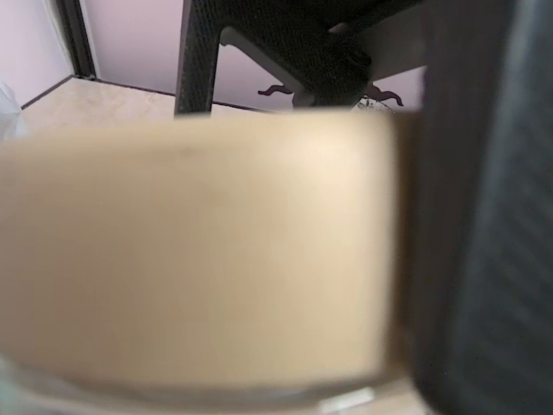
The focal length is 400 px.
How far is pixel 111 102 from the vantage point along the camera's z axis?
673 millimetres

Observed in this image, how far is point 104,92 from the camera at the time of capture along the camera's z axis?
697 mm

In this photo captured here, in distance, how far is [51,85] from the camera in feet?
2.50

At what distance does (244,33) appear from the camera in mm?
112

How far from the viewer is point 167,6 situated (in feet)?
2.27

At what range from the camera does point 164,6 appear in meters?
0.69

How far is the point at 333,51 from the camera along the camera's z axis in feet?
0.42
